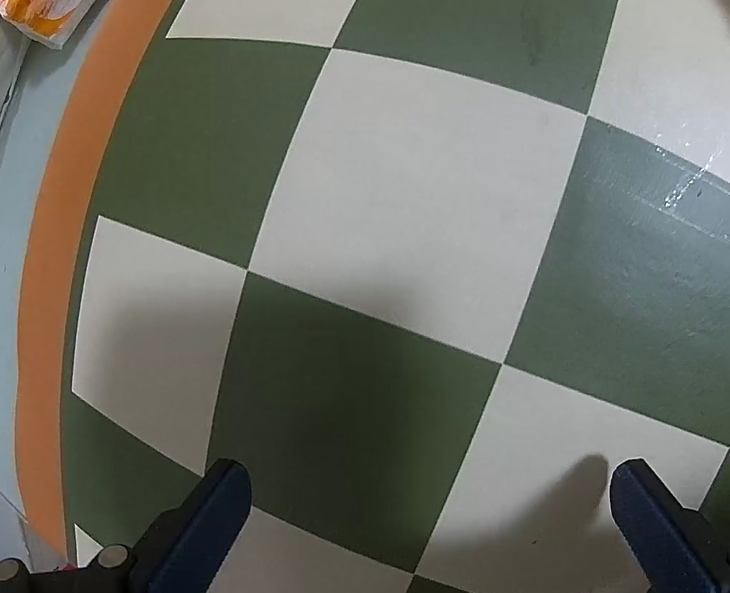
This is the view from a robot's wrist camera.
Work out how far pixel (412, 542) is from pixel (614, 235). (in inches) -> 4.9 inches
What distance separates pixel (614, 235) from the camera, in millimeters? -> 120 millimeters
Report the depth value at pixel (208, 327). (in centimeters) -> 15.8 centimeters
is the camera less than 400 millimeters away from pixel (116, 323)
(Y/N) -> Y
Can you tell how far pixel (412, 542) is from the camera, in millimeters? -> 139 millimeters
